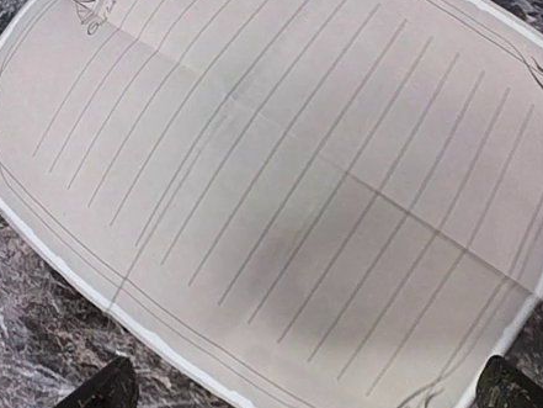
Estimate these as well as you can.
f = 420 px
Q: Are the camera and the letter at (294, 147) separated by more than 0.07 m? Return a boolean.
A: true
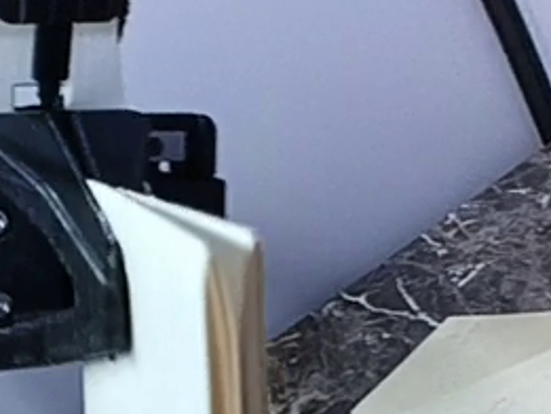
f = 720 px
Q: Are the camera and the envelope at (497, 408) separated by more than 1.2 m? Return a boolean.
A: false
